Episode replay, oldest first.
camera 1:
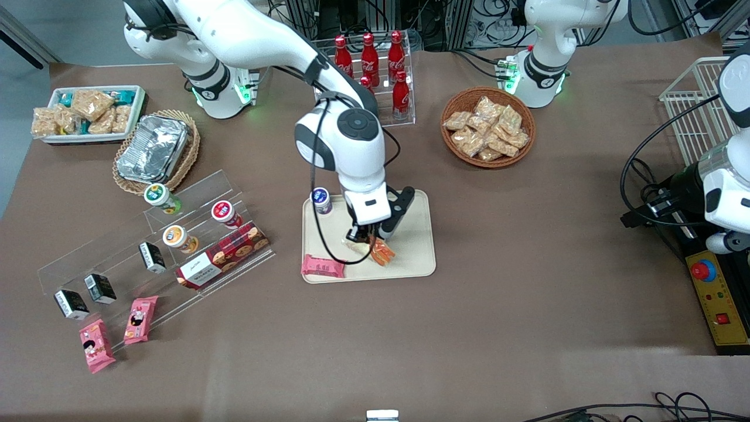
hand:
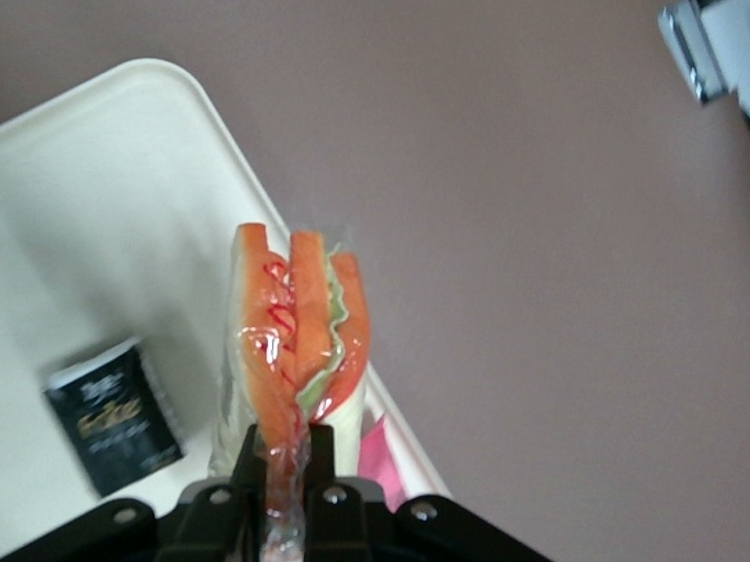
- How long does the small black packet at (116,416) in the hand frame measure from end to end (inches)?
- ~2.8in
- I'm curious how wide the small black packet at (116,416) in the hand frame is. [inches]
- ~1.9in
